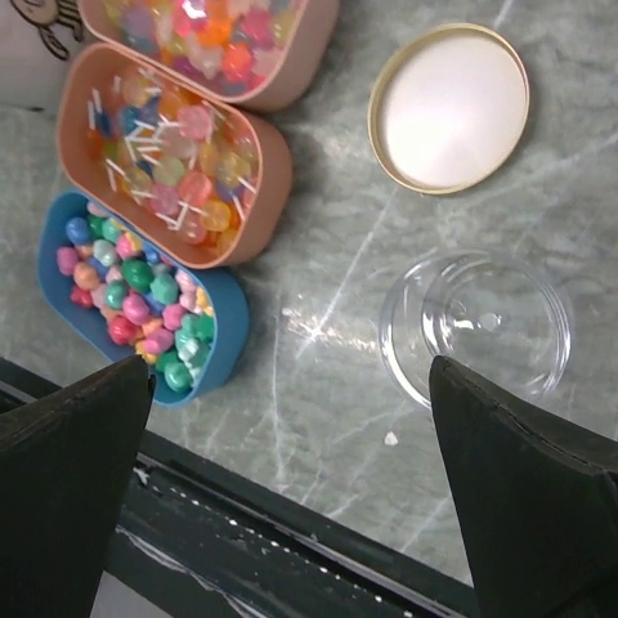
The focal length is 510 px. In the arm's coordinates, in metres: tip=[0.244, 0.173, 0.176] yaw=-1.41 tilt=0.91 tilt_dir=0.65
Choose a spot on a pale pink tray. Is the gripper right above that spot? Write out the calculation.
Pale pink tray: pixel (303, 52)
Going straight down, the gripper lands at: (449, 312)
Error right in the image ≈ -0.077 m
Error up in the image ≈ 0.147 m
Image right, in the arm's axes = (cos(yaw), sin(yaw)) = (cos(-1.41), sin(-1.41)) = (0.160, -0.987)
Image up, in the arm's axes = (-sin(yaw), cos(yaw)) = (0.987, 0.160)
Move = error right × image right + error up × image up = -0.077 × (0.160, -0.987) + 0.147 × (0.987, 0.160) = (0.133, 0.100) m
Target = tip + move = (0.244, 0.173) + (0.133, 0.100) = (0.377, 0.273) m
Length of the move = √(0.133² + 0.100²) = 0.166 m
Lined up (within 0.02 m)? 0.166 ≥ 0.02, so no
